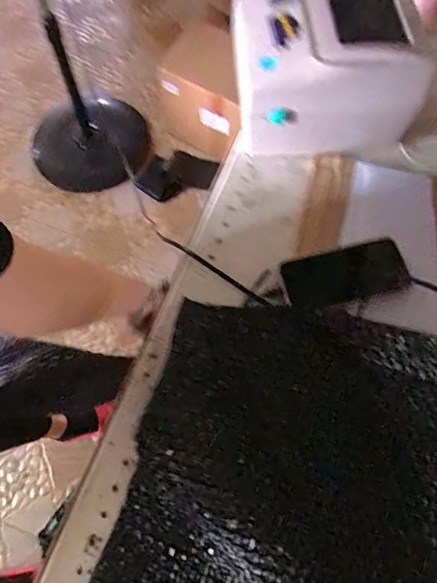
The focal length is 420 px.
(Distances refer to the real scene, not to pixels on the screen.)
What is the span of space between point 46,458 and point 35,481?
61 millimetres

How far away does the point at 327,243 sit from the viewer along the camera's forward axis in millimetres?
517

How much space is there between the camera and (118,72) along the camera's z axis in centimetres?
174.9

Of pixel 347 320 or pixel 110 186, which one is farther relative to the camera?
pixel 110 186

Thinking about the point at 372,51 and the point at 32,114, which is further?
the point at 32,114

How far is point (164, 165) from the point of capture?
4.884ft

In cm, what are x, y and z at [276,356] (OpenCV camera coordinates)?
(6.2, 6.9, 45.6)

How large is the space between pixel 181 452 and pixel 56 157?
145.4 cm

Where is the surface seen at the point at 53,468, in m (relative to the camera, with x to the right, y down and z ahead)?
(-0.445, 0.476, 1.149)

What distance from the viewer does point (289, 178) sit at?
0.58 m

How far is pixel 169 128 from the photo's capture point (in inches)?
63.04

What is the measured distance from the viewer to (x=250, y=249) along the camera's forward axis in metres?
0.53

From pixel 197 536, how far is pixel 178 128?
144.4 cm

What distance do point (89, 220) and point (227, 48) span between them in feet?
2.58

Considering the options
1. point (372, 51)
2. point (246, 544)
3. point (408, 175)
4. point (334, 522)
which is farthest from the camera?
point (408, 175)

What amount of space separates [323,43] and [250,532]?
1.654 ft

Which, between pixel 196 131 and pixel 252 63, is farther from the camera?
pixel 196 131

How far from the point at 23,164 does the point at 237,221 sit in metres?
1.33

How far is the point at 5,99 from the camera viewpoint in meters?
1.64

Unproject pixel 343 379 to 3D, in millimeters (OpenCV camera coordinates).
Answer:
(127, 90, 435)

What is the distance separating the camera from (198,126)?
147.5 cm

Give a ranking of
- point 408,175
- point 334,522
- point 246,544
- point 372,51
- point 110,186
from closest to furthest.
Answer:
point 246,544, point 334,522, point 372,51, point 408,175, point 110,186

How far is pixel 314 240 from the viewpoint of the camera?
1.710ft
